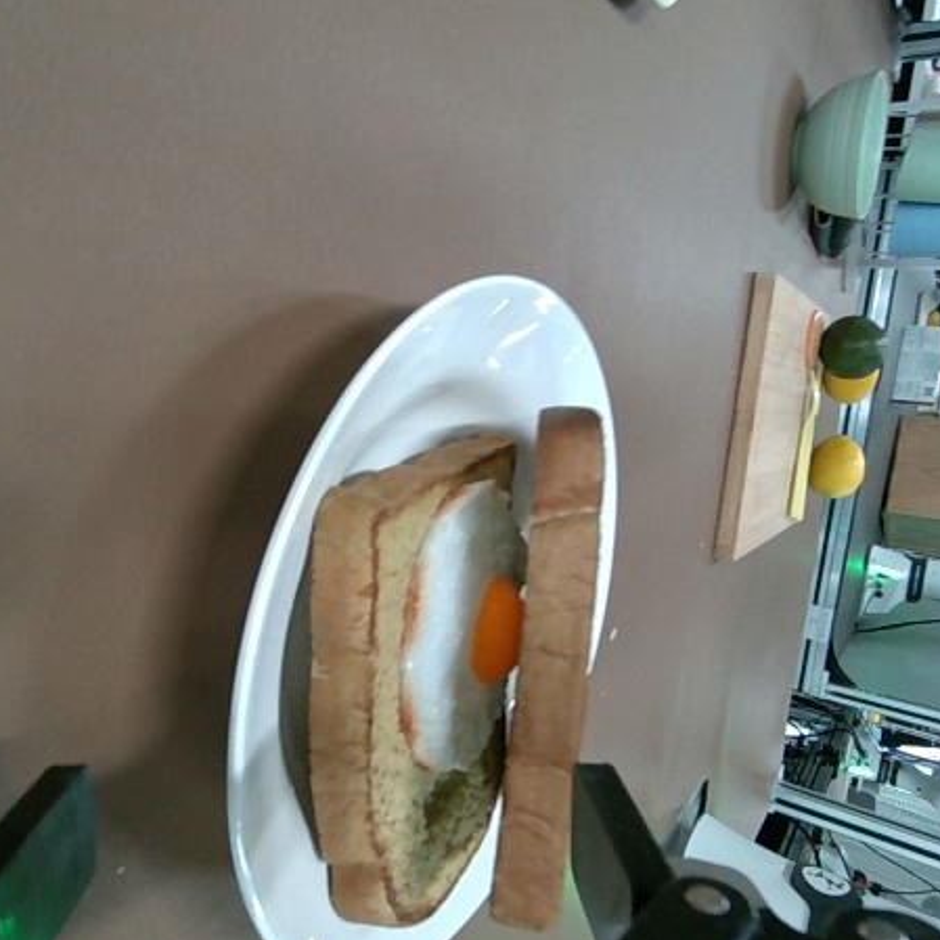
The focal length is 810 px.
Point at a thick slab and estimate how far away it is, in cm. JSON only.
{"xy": [557, 677], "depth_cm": 20.9}
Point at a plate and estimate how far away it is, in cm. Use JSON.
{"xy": [463, 363], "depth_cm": 24.9}
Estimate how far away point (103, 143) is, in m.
0.16
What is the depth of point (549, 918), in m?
0.20
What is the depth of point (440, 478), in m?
0.23
